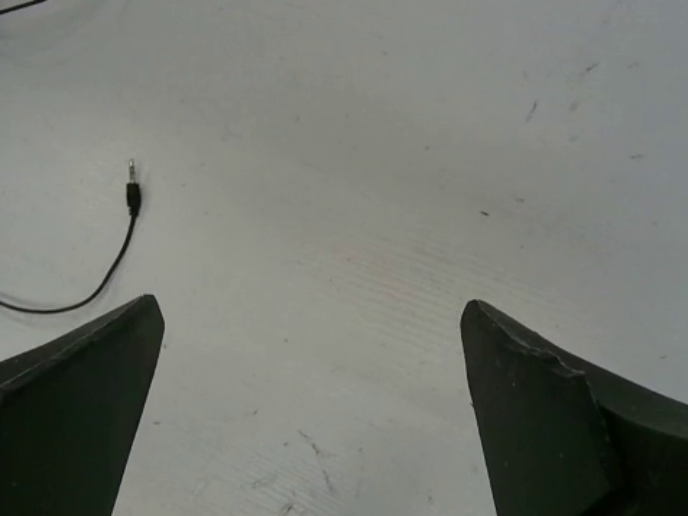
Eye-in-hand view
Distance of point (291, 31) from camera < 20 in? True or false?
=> True.
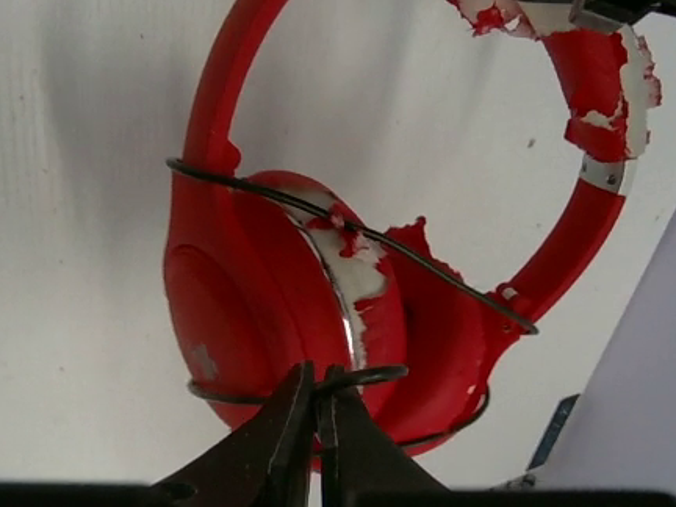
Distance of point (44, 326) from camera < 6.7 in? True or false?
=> False.
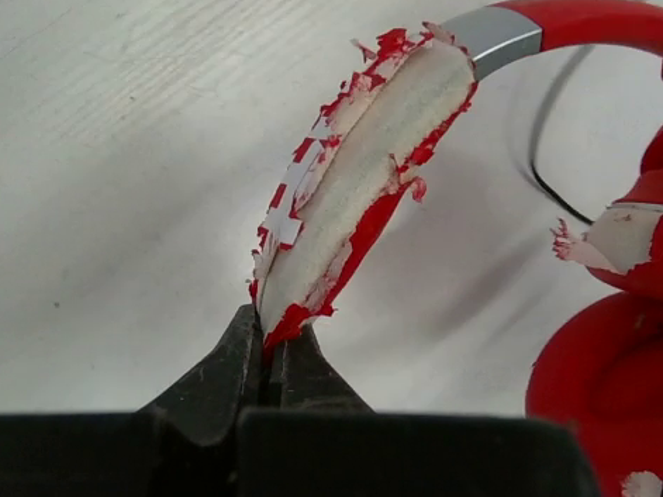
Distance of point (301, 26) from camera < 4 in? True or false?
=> False.
